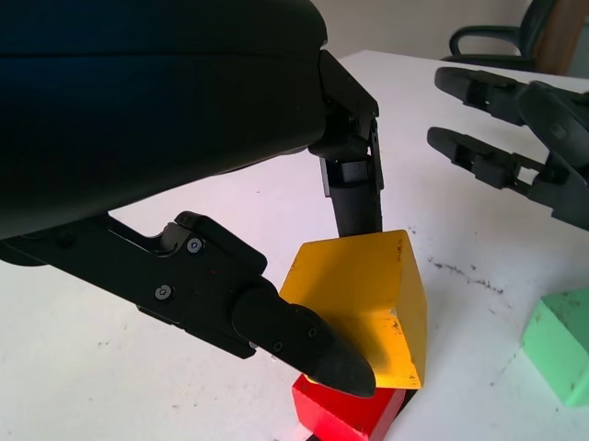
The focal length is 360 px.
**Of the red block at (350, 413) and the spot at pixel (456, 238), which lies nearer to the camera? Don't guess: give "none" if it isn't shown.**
the red block at (350, 413)

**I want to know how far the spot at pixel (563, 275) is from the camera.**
10.1 inches

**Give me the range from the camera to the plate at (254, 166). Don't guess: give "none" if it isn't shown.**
none

